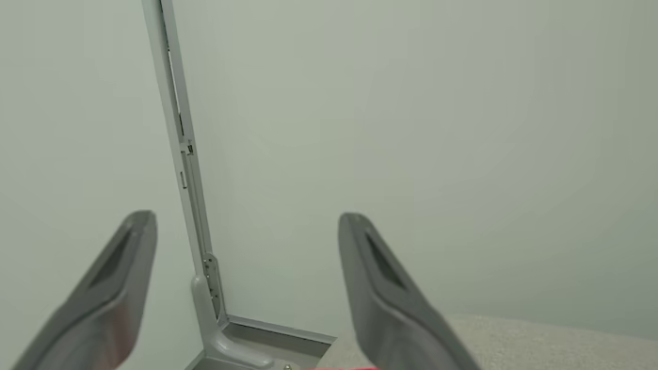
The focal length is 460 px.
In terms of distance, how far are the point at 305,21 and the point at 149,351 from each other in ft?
2.149

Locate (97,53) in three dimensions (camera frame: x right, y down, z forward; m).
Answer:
(-0.352, -0.206, 0.657)

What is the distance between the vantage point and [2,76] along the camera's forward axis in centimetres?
50.8

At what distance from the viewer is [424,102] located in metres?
0.776

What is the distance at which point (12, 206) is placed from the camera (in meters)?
0.524

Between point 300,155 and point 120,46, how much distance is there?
1.225 feet

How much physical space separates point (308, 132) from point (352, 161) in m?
0.097

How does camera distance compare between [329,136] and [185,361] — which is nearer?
[329,136]

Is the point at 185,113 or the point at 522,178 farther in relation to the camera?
the point at 185,113

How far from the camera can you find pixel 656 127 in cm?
68.9

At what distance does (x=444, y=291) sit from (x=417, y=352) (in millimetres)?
824

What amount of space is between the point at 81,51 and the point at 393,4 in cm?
47.8

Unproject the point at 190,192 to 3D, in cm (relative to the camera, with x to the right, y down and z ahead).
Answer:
(-29.0, 1.4, 93.9)

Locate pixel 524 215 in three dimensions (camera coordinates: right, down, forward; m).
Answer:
(0.296, 0.047, 0.778)

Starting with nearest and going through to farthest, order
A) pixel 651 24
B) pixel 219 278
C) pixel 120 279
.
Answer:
pixel 120 279
pixel 651 24
pixel 219 278

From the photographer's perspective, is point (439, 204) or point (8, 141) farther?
point (439, 204)

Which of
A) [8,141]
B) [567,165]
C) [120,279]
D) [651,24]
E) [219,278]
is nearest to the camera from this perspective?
[120,279]

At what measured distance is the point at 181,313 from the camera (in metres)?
0.887

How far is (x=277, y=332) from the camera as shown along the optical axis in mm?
1031

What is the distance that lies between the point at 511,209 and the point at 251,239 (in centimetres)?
49.2

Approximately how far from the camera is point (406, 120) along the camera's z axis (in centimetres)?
79.5

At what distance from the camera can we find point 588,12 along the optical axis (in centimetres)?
67.4

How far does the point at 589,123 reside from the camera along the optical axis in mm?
714
